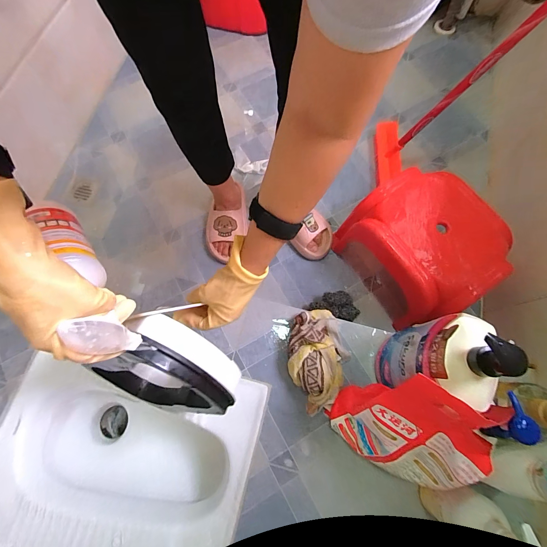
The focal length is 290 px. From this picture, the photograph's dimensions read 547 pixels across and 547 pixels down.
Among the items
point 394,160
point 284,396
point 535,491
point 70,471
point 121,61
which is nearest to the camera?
point 535,491

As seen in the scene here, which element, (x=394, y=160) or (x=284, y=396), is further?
(x=394, y=160)

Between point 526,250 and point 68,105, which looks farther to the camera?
point 68,105

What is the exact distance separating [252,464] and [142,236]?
0.673m

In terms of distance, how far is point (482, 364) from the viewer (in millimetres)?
339

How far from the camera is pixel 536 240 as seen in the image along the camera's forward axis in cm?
67.3

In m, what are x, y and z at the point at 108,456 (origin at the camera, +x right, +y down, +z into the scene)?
(-0.401, 0.444, 0.707)

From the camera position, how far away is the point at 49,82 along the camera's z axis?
843 mm

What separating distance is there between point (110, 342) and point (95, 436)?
0.611m

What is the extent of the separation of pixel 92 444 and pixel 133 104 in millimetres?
1075

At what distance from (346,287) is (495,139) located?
27.08 inches

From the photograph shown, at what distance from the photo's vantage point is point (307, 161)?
284 millimetres

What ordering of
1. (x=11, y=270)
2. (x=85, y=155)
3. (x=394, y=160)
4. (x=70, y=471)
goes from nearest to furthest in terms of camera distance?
(x=11, y=270)
(x=70, y=471)
(x=394, y=160)
(x=85, y=155)

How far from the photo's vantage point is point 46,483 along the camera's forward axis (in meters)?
0.567

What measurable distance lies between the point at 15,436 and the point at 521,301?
3.647 feet

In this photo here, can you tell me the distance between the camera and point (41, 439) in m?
0.602

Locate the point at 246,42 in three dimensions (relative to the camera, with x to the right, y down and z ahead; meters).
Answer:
(-0.105, -0.901, 1.138)

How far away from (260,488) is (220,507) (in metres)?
0.080

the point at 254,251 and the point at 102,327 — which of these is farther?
the point at 254,251

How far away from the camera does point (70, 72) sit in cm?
90.1

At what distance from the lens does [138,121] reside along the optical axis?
1.024 metres

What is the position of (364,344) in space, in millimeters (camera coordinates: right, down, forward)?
(192, 152, 619)

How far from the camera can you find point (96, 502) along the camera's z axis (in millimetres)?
558
